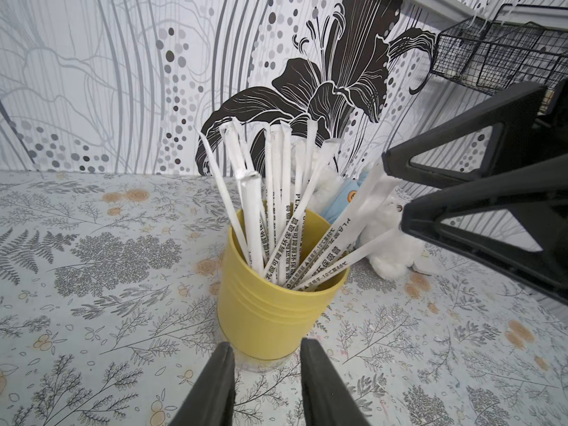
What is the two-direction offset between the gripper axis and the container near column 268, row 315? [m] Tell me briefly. Move the gripper 0.003 meters right and 0.071 meters down.
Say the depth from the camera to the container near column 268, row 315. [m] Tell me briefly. I'd estimate 0.198 meters.
